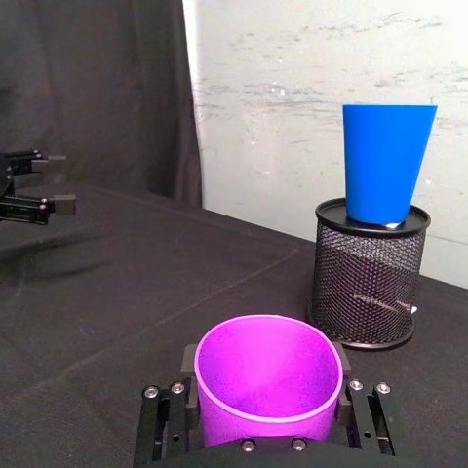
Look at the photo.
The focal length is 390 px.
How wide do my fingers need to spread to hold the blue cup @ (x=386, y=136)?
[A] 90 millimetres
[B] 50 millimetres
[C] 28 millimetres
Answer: [B]
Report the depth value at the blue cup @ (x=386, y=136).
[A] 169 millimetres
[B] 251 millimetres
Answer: [B]
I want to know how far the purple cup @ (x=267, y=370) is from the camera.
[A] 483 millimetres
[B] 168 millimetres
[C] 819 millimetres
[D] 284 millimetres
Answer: [B]
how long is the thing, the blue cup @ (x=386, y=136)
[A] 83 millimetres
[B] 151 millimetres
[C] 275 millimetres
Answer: [A]
